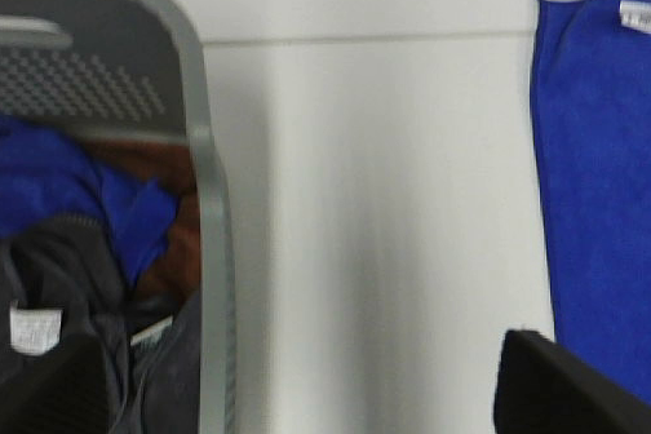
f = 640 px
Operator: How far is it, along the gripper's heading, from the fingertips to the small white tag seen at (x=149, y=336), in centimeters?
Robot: ~20.4 centimeters
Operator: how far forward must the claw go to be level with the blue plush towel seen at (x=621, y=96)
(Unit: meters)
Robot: ~0.335 meters
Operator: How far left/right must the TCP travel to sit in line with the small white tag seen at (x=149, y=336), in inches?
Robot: 3.2 inches to the left
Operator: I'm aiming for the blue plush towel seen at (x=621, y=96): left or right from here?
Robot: right
